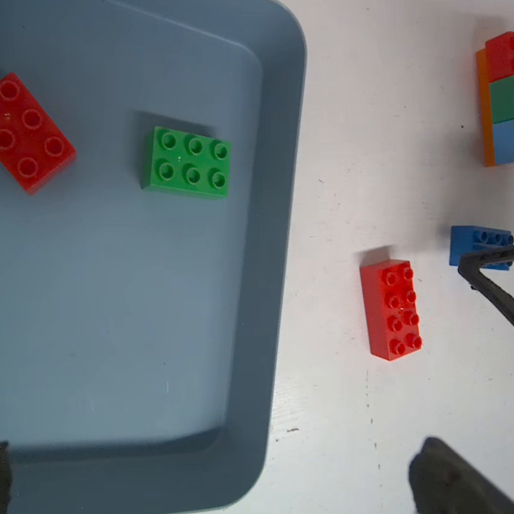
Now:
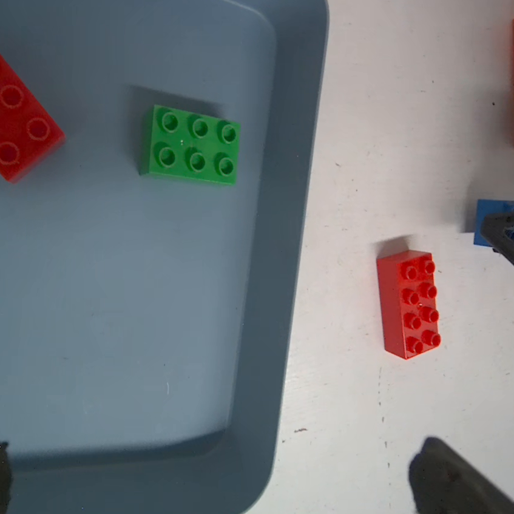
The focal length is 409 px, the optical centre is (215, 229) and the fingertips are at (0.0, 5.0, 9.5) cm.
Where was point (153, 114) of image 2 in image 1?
[154, 134]
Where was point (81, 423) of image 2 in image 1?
[86, 418]
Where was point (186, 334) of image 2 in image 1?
[184, 336]
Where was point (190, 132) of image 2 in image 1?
[186, 149]
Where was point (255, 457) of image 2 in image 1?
[250, 454]
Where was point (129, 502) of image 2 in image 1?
[131, 491]
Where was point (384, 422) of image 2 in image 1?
[373, 424]
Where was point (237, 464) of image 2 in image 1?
[233, 460]
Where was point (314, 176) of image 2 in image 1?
[298, 191]
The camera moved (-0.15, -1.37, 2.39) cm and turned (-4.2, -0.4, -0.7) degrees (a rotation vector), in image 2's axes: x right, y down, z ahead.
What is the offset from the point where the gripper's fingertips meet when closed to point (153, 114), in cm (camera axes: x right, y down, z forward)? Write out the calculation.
Match in image 1: (154, 134)
Lens distortion: small
Without the rotation = (154, 134) rotated by (4.2, 0.4, 0.7) degrees = (157, 101)
Disparity in y = 101 - 114 = -13 px
Pixels from centre = 101 - 229 = -128 px
Depth = (focal length * move down - pixels from centre * move ahead) / disparity = (409 * (-1.37) - (-128) * 2.39) / (-13) = (-560.33 - (-305.92)) / (-13) = -254.41 / (-13) = 19.6 cm
Right of the camera ≈ -3.0 cm
Down from the camera ≈ -5.1 cm
Offset = (right, down, depth) - fingertips = (-3.0, -5.1, 19.6) - (0.0, 5.0, 9.5) = (-3.0, -10.1, 10.1) cm
If I closed now, would that point be between the fingertips? no
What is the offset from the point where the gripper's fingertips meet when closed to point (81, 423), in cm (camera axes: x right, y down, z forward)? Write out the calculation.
Match in image 1: (86, 418)
Lens distortion: small
Without the rotation = (86, 418) rotated by (4.2, 0.4, 0.7) degrees = (91, 381)
Disparity in y = 381 - 423 = -42 px
Pixels from centre = 381 - 229 = 152 px
Depth = (focal length * move down - pixels from centre * move ahead) / disparity = (409 * (-1.37) - 152 * 2.39) / (-42) = (-560.33 - 363.28) / (-42) = -923.61 / (-42) = 22.0 cm
Right of the camera ≈ -7.2 cm
Down from the camera ≈ 9.8 cm
Offset = (right, down, depth) - fingertips = (-7.2, 9.8, 22.0) - (0.0, 5.0, 9.5) = (-7.2, 4.8, 12.5) cm
If I closed now, would that point be between the fingertips? no
